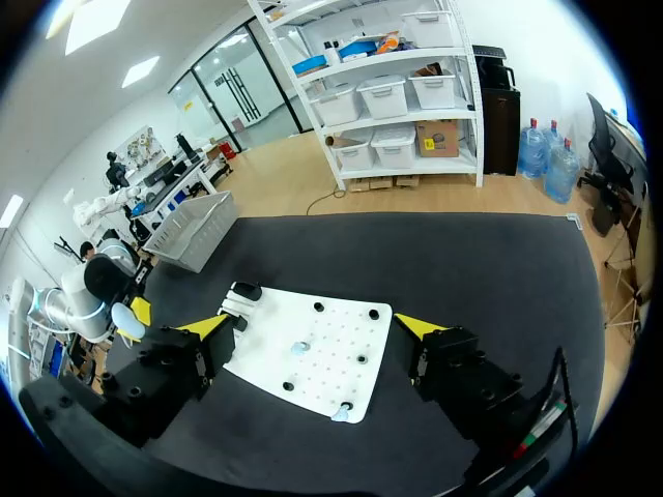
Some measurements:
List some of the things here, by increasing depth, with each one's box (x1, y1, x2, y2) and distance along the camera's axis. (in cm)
1. white perforated board: [223, 287, 392, 423]; 25.7 cm
2. white plastic basket: [143, 192, 238, 273]; 67.5 cm
3. white storage bin: [409, 69, 456, 109]; 97.8 cm
4. white metal shelf: [321, 96, 475, 135]; 97.9 cm
5. white storage bin: [357, 76, 408, 119]; 106.7 cm
6. white storage bin: [311, 83, 362, 126]; 123.2 cm
7. cardboard box: [416, 120, 459, 157]; 128.0 cm
8. white metal shelf: [340, 146, 478, 179]; 128.3 cm
9. white storage bin: [371, 123, 416, 169]; 135.4 cm
10. cardboard box: [396, 175, 420, 187]; 154.7 cm
11. white storage bin: [335, 128, 376, 171]; 156.2 cm
12. cardboard box: [370, 176, 393, 189]; 167.8 cm
13. cardboard box: [348, 178, 370, 193]; 177.3 cm

